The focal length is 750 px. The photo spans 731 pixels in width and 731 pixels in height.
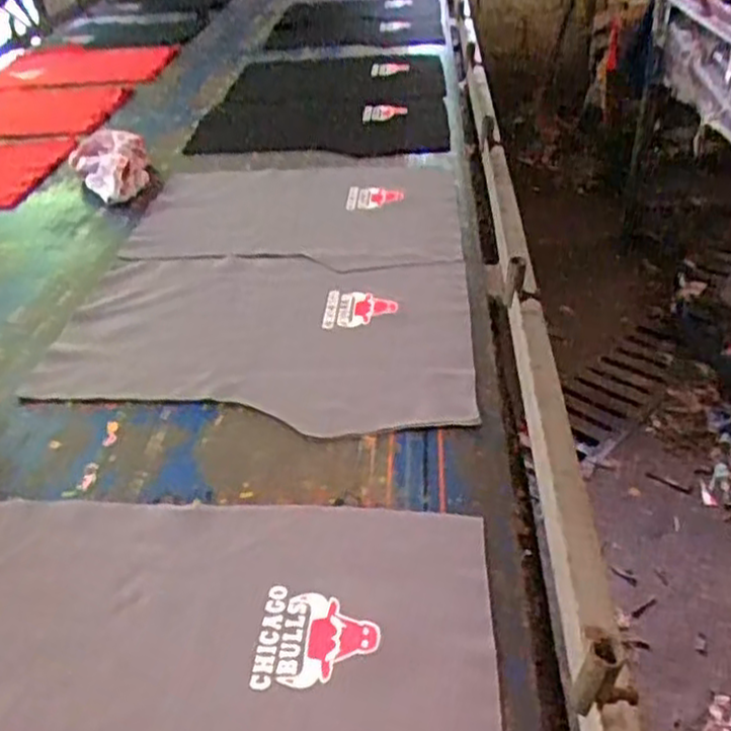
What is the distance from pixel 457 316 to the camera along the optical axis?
0.863 meters

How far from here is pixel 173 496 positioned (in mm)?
657

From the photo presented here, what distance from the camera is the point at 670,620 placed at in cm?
152.6

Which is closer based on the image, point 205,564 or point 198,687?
point 198,687

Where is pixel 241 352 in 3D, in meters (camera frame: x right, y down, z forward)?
(-0.133, -0.014, 0.807)

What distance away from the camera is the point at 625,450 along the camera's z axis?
6.318 ft

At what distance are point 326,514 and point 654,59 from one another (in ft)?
6.495

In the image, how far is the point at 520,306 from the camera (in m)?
0.854

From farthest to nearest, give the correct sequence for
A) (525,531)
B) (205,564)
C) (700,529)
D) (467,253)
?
(700,529) → (467,253) → (525,531) → (205,564)

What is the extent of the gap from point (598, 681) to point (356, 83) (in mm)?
1395

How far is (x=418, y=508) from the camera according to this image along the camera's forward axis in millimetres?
633

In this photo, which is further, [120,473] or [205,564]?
[120,473]

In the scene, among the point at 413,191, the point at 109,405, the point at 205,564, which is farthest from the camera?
the point at 413,191

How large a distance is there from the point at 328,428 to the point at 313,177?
0.659 metres

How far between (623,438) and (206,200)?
1.282 m

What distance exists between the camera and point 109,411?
755mm

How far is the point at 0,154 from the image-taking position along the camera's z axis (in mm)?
1390

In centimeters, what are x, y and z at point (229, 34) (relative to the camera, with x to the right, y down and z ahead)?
(-36.9, -89.7, 204.8)

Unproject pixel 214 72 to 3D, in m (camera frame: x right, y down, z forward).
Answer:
(-0.337, -0.653, 1.681)

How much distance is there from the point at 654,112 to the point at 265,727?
239.7 centimetres

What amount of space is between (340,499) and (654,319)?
6.302 ft

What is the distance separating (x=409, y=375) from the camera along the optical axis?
77.0cm
